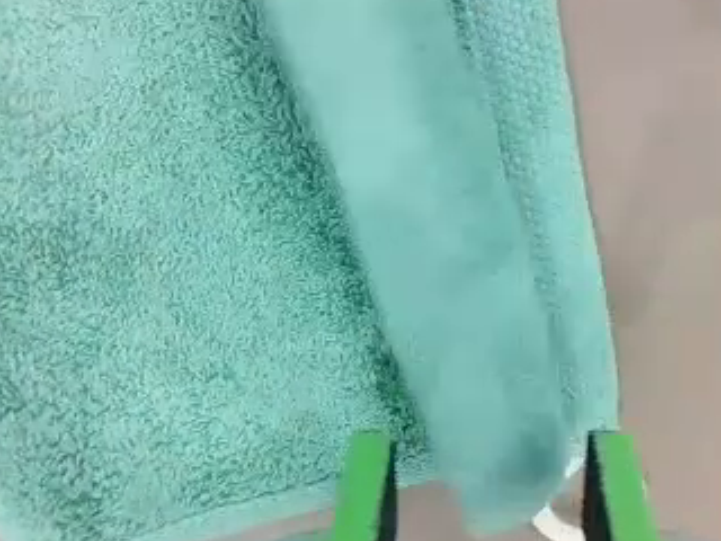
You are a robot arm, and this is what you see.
From the camera, how far is the spot at <127, 264>? Tell me briefly.

Seen from the camera, the spot at <127, 264> lies at a depth of 170 mm.

How far off is the spot at <285, 240> from whoever took this picture? Tell me briefly.

The camera sees the spot at <285, 240> at a depth of 167 mm.

What is the direct line distance between the spot at <188, 240> and the spot at <127, 264>? Tell me briefly.

Taking depth into account, the spot at <188, 240> and the spot at <127, 264> are 15 mm apart.

Is the spot at <559, 111> more than 200 mm from where the picture was taken? Return a boolean.

false

